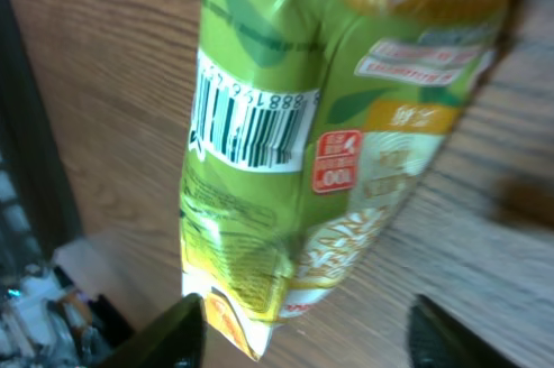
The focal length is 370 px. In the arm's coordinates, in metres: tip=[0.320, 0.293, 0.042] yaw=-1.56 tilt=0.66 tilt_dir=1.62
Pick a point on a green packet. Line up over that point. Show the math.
Green packet: pixel (344, 62)
Spot straight below the gripper: (355, 265)
Error right in the image ≈ 0.008 m (measured in the arm's xy plane; from this camera angle, the point appears left of the landing spot)
Error up in the image ≈ 0.063 m
Image right, in the arm's axes = (cos(yaw), sin(yaw)) = (cos(-1.56), sin(-1.56)) = (0.011, -1.000)
Image up, in the arm's axes = (-sin(yaw), cos(yaw)) = (1.000, 0.011)
Move = error right × image right + error up × image up = 0.008 × (0.011, -1.000) + 0.063 × (1.000, 0.011) = (0.063, -0.007) m
Goal = tip + move = (0.320, 0.293) + (0.063, -0.007) = (0.383, 0.286) m
Length of the move = √(0.063² + (-0.007)²) = 0.063 m
Lined up before moving (within 0.02 m)? 0.063 ≥ 0.02, so no
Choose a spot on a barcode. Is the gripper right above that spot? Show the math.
Barcode: pixel (252, 121)
Spot straight below the gripper: (355, 265)
Error right in the image ≈ -0.005 m
Error up in the image ≈ 0.052 m
Image right, in the arm's axes = (cos(yaw), sin(yaw)) = (cos(-1.56), sin(-1.56)) = (0.011, -1.000)
Image up, in the arm's axes = (-sin(yaw), cos(yaw)) = (1.000, 0.011)
Move = error right × image right + error up × image up = -0.005 × (0.011, -1.000) + 0.052 × (1.000, 0.011) = (0.052, 0.006) m
Goal = tip + move = (0.320, 0.293) + (0.052, 0.006) = (0.372, 0.299) m
Length of the move = √(0.052² + 0.006²) = 0.052 m
Lined up (within 0.02 m)? 0.052 ≥ 0.02, so no
